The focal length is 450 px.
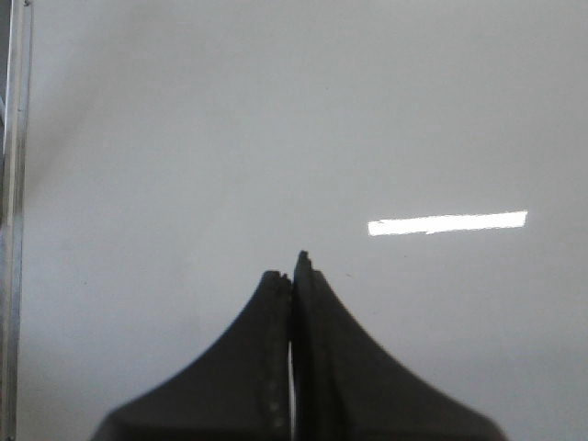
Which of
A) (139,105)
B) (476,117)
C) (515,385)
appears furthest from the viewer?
(139,105)

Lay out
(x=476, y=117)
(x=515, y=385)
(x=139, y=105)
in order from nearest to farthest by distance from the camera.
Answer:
(x=515, y=385) → (x=476, y=117) → (x=139, y=105)

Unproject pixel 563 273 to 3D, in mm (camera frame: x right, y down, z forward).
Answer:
(207, 56, 350)

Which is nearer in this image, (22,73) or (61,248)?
(61,248)

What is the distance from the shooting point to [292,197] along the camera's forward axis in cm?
38.0

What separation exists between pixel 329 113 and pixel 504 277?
0.194m

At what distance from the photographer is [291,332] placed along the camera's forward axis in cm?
11.5

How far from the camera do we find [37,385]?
0.375 m

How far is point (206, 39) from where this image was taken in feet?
1.343

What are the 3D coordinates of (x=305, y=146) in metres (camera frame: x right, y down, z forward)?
(0.009, -0.046, 0.385)

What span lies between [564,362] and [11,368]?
1.449ft

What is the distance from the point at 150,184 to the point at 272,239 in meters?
0.118

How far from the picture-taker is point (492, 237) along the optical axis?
1.179 feet

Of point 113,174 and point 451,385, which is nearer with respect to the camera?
point 451,385

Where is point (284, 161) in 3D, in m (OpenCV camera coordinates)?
(-0.009, -0.033, 0.385)

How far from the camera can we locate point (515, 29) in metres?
0.384

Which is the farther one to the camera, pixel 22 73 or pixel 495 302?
pixel 22 73

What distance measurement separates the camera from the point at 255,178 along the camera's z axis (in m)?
0.385

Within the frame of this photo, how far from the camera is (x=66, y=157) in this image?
1.322 feet

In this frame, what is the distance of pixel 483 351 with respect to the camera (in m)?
0.349

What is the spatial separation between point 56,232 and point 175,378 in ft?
1.231

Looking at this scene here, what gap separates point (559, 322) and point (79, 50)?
466 millimetres

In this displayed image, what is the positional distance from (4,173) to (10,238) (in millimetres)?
58
